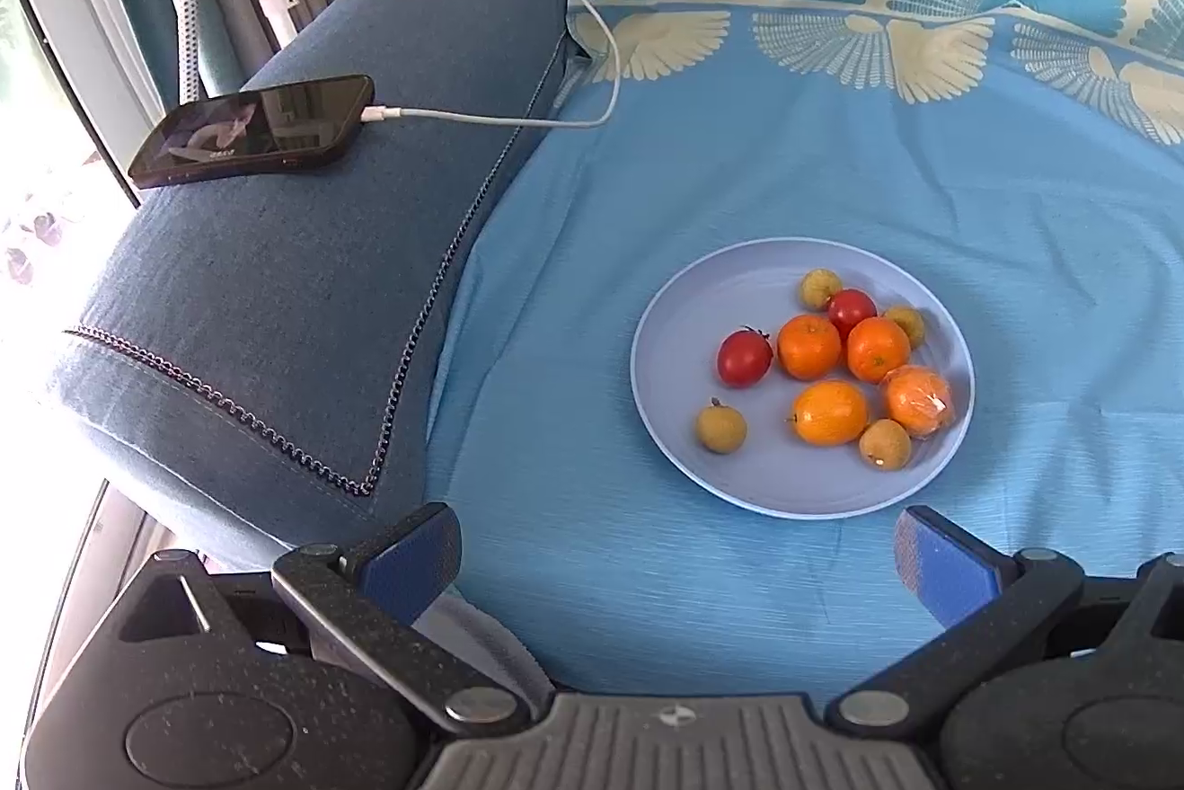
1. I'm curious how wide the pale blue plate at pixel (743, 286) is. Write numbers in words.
Twenty centimetres
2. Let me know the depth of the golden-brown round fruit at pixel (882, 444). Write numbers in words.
Thirty-four centimetres
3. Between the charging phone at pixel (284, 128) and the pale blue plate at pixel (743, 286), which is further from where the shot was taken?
The pale blue plate
